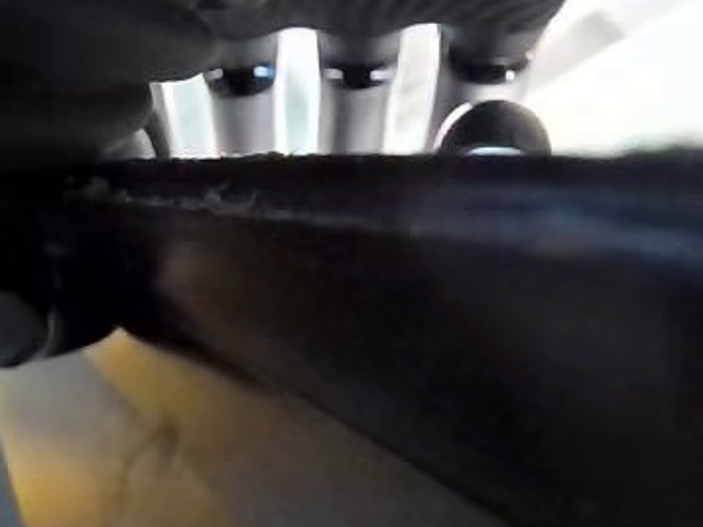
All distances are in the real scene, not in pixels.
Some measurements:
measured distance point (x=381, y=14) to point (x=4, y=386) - 0.089m
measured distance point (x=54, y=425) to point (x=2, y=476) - 0.009m
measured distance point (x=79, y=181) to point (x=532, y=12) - 0.073m
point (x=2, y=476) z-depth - 0.079m
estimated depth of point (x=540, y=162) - 0.038m
